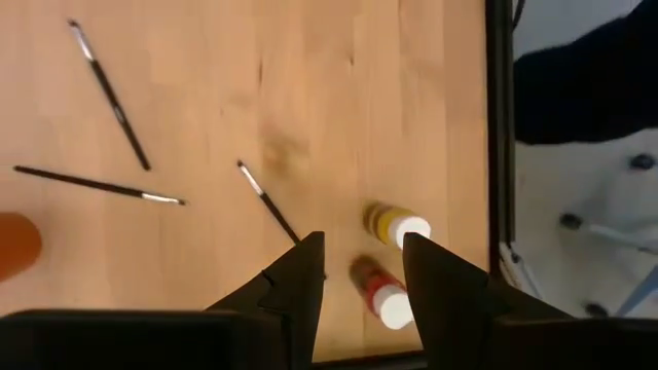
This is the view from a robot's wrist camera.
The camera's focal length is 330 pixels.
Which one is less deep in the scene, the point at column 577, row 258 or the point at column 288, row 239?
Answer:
The nearer one is the point at column 288, row 239.
